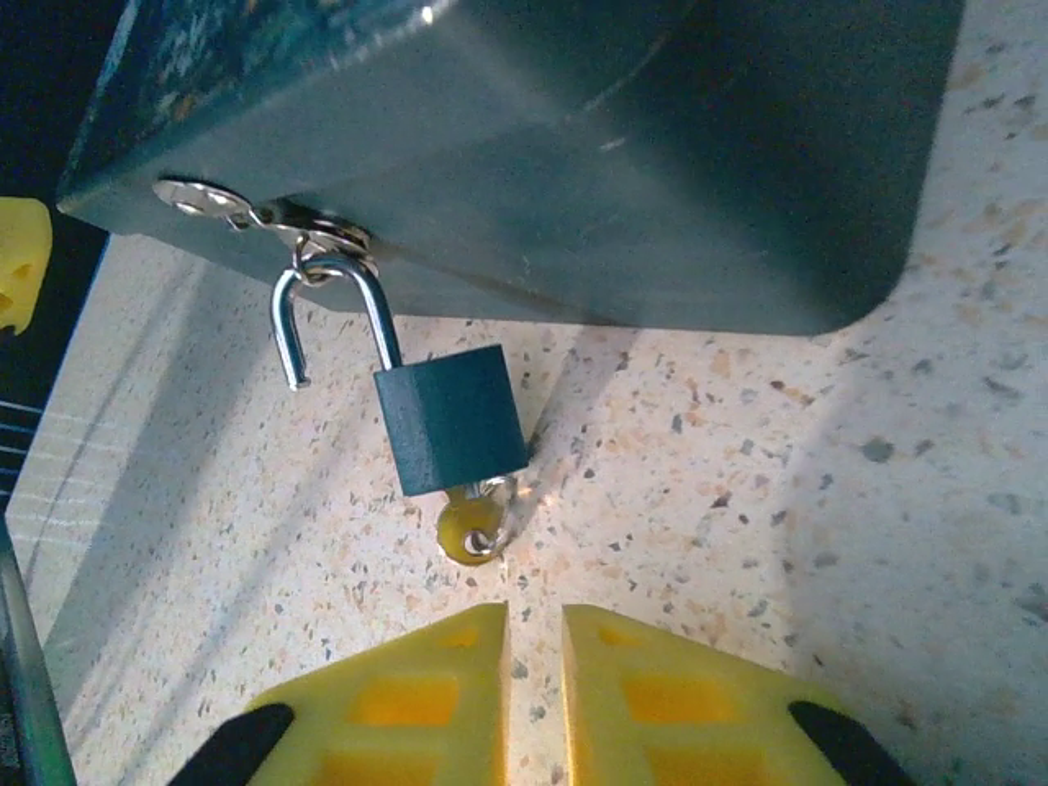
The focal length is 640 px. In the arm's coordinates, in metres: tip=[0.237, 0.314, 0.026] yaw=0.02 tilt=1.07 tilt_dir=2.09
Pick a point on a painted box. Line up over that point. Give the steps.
Painted box: pixel (655, 148)
Where the gripper would land: (606, 642)
Error right in the picture ≈ 0.046 m
Error up in the picture ≈ 0.037 m
Picture right, in the arm's axes = (cos(yaw), sin(yaw)) = (cos(0.02), sin(0.02)) = (1.000, 0.020)
Picture up, in the arm's axes = (-sin(yaw), cos(yaw)) = (-0.020, 1.000)
Move = error right × picture right + error up × picture up = 0.046 × (1.000, 0.020) + 0.037 × (-0.020, 1.000) = (0.045, 0.038) m
New position = tip + move = (0.237, 0.314) + (0.045, 0.038) = (0.282, 0.352) m
Length of the move = √(0.045² + 0.038²) = 0.059 m
Lined up before the move (within 0.02 m)? 0.059 ≥ 0.02, so no
